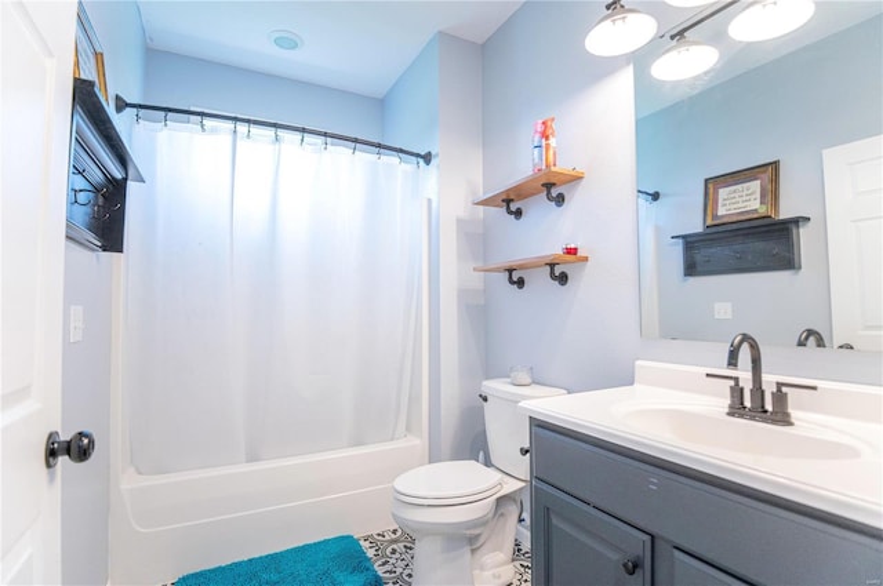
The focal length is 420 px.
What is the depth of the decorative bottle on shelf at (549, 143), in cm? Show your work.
Edge pixels: (547, 117), (549, 168)
Physical span ≈ 20.9 cm
Apparent span = √((549 - 547)² + (168 - 117)²) = 51 px
Depth = focal length × physical span / apparent span = 420 × 20.9 / 51 = 172.1 cm
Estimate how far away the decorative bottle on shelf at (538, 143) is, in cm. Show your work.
Edge pixels: (538, 121), (538, 171)
Physical span ≈ 20.8 cm
Apparent span = 171 - 121 = 50 px
Depth = focal length × physical span / apparent span = 420 × 20.8 / 50 = 174.7 cm
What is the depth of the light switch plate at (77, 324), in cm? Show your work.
Edge pixels: (77, 305), (76, 342)
Physical span ≈ 11.3 cm
Apparent span = √((77 - 76)² + (342 - 305)²) = 37 px
Depth = focal length × physical span / apparent span = 420 × 11.3 / 37 = 128.3 cm
